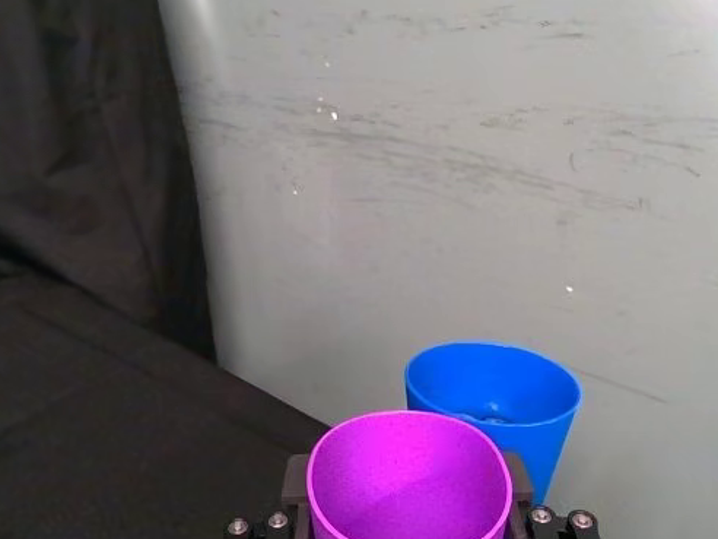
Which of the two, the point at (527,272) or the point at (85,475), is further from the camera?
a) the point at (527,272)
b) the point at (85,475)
a)

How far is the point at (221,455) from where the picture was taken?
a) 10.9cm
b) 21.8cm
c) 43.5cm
c)

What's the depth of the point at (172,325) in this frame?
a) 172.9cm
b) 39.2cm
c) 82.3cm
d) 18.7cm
c)

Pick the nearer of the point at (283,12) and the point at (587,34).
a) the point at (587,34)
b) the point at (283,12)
a)

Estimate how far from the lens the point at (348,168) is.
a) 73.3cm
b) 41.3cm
a)

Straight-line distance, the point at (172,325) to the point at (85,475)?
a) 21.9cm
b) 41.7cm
b)

